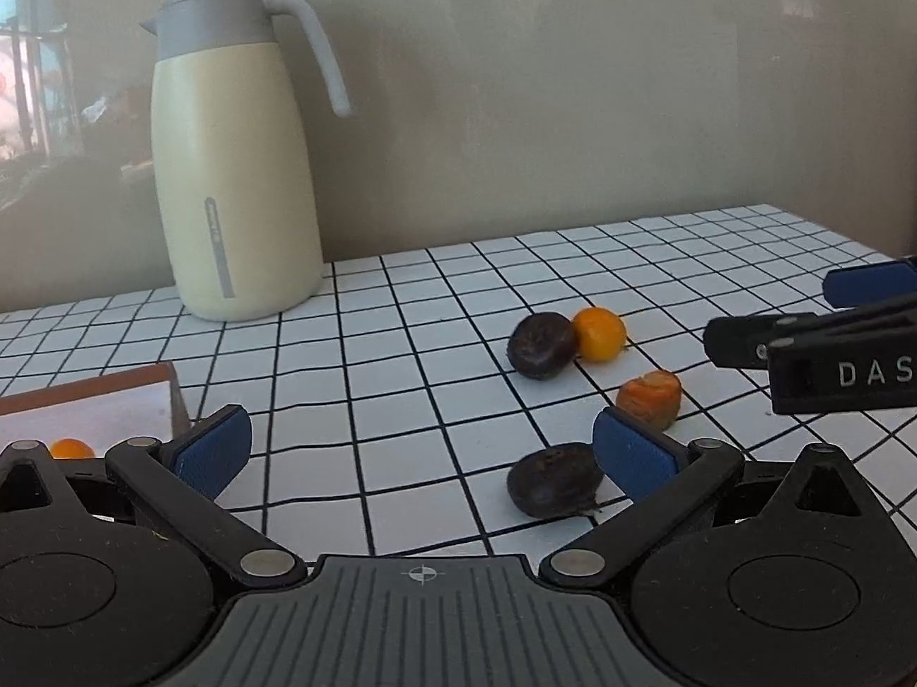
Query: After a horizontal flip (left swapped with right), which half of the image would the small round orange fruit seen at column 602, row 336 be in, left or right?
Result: Left.
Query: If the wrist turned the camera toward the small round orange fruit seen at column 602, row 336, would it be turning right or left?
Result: Right.
